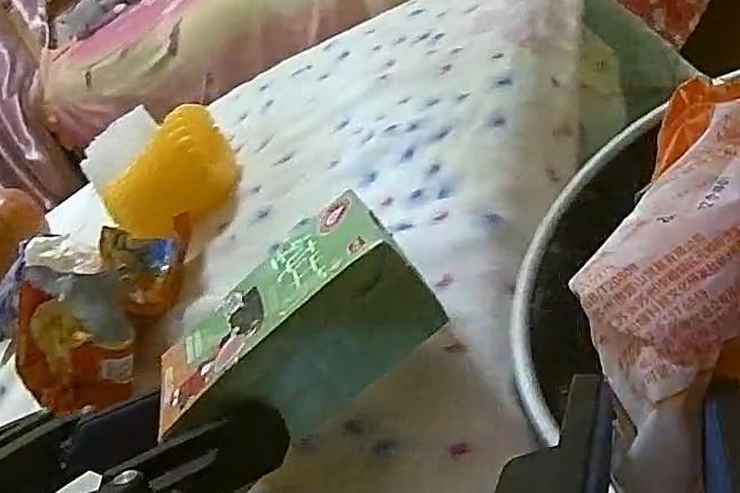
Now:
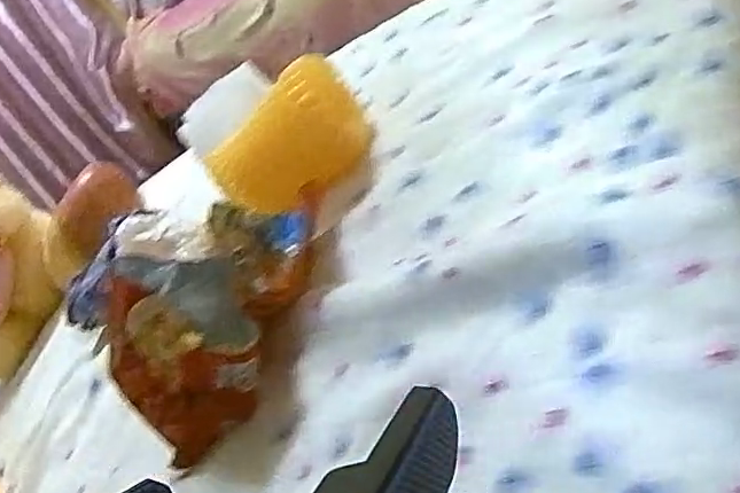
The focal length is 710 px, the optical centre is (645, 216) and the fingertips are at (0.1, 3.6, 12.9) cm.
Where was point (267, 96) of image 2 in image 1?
[154, 137]
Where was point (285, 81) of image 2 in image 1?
[169, 124]
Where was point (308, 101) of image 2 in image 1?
[186, 143]
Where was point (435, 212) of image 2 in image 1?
[277, 241]
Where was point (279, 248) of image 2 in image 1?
[155, 267]
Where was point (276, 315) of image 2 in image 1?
[149, 323]
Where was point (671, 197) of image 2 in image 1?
[442, 228]
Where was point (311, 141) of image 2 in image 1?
[186, 179]
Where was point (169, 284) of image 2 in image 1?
[66, 292]
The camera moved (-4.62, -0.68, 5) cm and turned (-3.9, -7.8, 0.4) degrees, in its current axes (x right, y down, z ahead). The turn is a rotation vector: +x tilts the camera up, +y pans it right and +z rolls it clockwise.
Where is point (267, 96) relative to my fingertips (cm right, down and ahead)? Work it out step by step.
In image 1: (154, 137)
Lens distortion: too large to triangulate
Depth ≈ 30.1 cm
Right of the camera ≈ -18.1 cm
Down from the camera ≈ -5.7 cm
Offset = (right, down, depth) - fingertips = (-18.1, -5.7, 30.1) - (0.1, 3.6, 12.9) = (-18.2, -9.3, 17.2) cm
Between the fingers? no
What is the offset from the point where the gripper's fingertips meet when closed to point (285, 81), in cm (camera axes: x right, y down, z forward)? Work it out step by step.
In image 1: (169, 124)
Lens distortion: too large to triangulate
Depth ≈ 29.9 cm
Right of the camera ≈ -17.0 cm
Down from the camera ≈ -6.4 cm
Offset = (right, down, depth) - fingertips = (-17.0, -6.4, 29.9) - (0.1, 3.6, 12.9) = (-17.1, -10.0, 17.0) cm
Between the fingers? no
